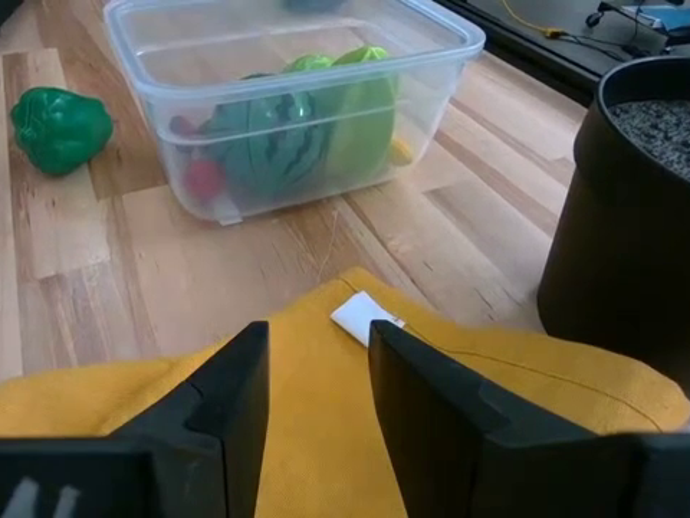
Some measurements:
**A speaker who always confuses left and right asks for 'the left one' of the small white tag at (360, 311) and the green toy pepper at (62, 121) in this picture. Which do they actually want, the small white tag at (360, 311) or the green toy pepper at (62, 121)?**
the small white tag

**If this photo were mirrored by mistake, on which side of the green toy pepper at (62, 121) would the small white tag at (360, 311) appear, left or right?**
left

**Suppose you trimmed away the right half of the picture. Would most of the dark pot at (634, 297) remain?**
no

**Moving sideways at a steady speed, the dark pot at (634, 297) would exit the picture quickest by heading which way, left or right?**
right

